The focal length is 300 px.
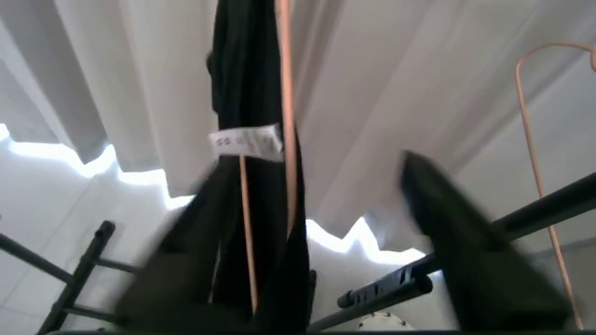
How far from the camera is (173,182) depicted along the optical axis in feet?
3.41

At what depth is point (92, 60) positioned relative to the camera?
744mm

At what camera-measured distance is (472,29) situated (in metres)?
0.48

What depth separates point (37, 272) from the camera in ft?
2.89

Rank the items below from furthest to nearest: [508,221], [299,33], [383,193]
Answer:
1. [383,193]
2. [299,33]
3. [508,221]

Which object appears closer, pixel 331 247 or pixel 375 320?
pixel 375 320

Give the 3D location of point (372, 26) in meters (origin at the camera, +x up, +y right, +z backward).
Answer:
(0.254, 0.138, -0.538)

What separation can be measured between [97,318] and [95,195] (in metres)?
0.40

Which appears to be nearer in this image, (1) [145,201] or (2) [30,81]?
(2) [30,81]

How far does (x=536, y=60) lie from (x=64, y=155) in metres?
1.37

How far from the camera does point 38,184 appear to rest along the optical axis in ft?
3.30

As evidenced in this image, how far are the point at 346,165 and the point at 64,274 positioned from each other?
2.799 feet

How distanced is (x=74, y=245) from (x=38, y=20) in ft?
2.13

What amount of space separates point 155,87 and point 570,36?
0.84 m

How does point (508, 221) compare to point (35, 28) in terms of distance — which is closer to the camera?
point (508, 221)

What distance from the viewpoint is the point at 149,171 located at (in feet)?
3.61

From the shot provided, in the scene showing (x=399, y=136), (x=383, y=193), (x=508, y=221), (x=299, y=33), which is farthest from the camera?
(x=383, y=193)

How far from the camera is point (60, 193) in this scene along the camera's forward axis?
1.01 meters

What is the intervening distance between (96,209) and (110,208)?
0.04 m

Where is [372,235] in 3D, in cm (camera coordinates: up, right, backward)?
(-26.1, 29.6, -114.2)

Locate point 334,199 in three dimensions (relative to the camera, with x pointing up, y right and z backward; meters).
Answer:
(-0.107, 0.131, -1.002)

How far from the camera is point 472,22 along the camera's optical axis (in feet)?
1.55

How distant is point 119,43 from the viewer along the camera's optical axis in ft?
2.30
